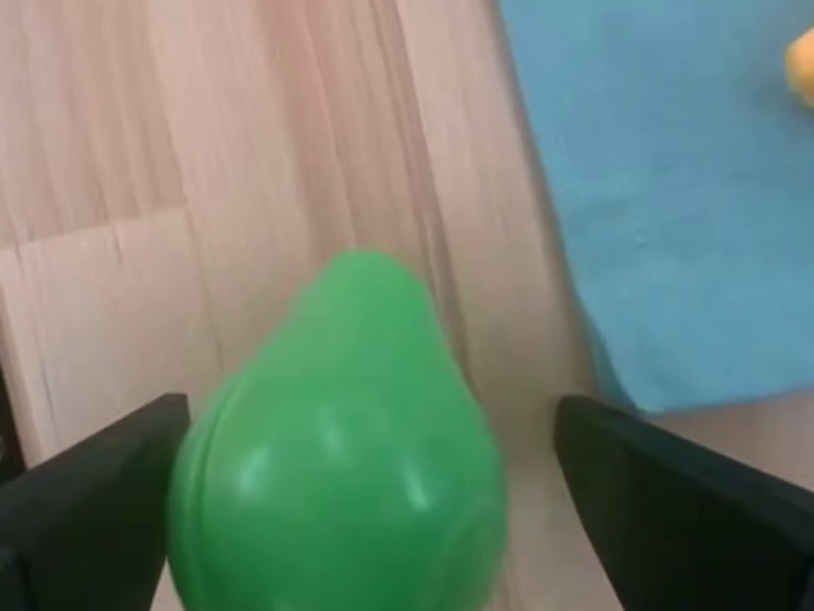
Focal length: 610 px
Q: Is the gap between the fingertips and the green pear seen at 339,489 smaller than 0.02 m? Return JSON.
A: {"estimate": false}
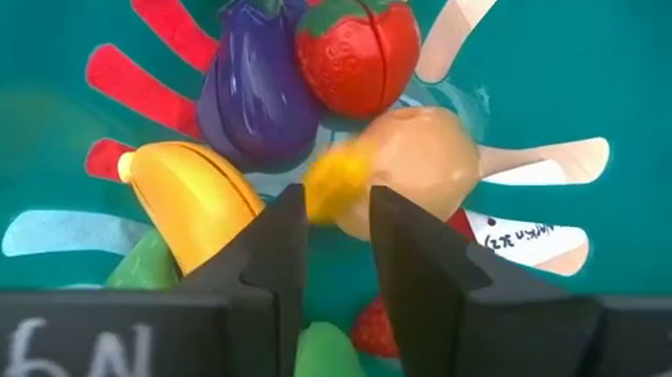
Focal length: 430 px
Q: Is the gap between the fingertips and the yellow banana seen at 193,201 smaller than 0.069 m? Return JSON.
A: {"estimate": true}
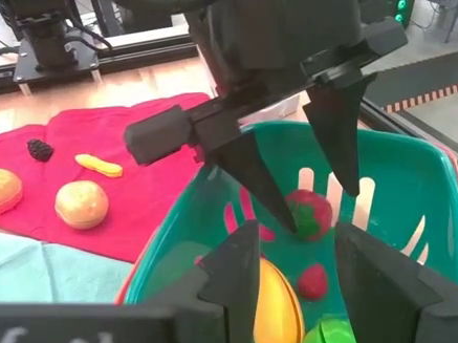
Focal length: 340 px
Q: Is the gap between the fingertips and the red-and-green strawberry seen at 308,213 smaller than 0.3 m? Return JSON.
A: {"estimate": true}
